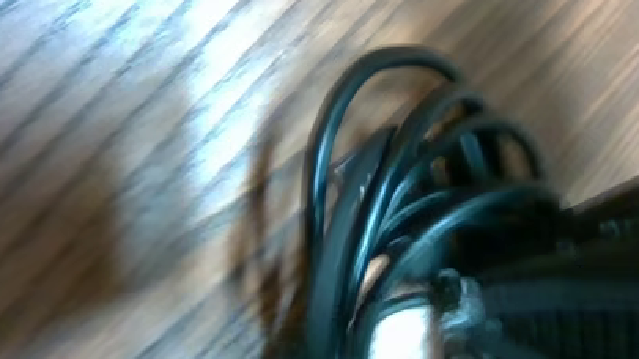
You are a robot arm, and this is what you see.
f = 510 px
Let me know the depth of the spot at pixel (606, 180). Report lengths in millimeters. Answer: 174
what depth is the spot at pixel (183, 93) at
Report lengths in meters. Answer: 0.113
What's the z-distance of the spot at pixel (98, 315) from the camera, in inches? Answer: 4.4
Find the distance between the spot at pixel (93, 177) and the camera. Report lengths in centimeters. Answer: 10.9
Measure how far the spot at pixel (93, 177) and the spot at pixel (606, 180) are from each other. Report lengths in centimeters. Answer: 16.3
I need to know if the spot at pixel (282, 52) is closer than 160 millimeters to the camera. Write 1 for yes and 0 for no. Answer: 1
